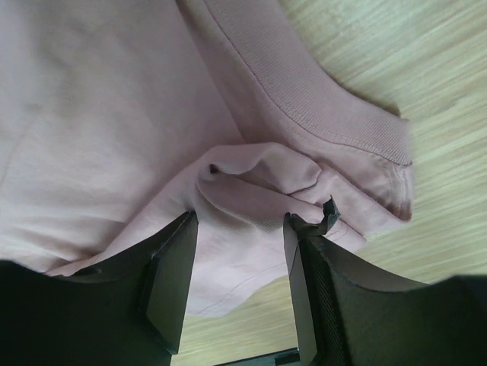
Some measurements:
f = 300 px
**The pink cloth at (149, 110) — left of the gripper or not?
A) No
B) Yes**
B)

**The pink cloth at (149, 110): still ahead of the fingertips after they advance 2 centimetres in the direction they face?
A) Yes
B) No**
A)

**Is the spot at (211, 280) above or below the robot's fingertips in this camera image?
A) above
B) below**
B)

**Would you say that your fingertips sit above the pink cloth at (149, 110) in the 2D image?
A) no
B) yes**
A)

